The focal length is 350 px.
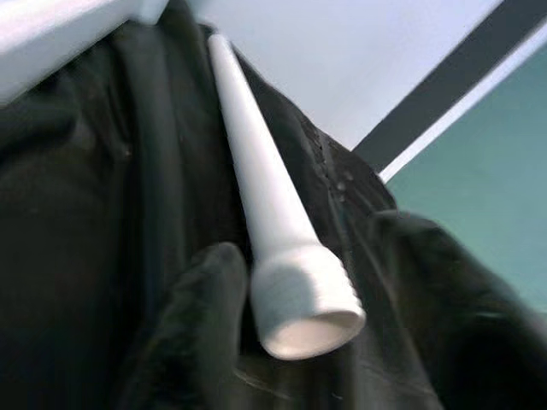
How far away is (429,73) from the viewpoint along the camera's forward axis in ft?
1.764

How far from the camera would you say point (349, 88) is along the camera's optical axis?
553 millimetres

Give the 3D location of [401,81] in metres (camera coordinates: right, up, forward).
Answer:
(0.203, 0.190, 0.550)

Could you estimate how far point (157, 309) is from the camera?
0.223 feet

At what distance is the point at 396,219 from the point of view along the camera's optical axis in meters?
0.089

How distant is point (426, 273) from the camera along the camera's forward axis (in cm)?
6.9

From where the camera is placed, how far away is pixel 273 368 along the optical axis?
106mm

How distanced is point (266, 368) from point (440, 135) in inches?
23.34

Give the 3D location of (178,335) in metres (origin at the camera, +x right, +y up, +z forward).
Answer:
(-0.017, -0.024, 0.061)

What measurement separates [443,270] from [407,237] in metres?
0.013

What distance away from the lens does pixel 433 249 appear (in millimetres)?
72

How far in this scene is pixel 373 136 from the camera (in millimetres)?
603

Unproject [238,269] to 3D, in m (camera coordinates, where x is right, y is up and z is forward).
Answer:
(-0.010, -0.019, 0.095)

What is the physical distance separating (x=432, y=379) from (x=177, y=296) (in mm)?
54

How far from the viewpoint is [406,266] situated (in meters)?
0.076

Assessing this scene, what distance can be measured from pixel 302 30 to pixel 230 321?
50.1cm
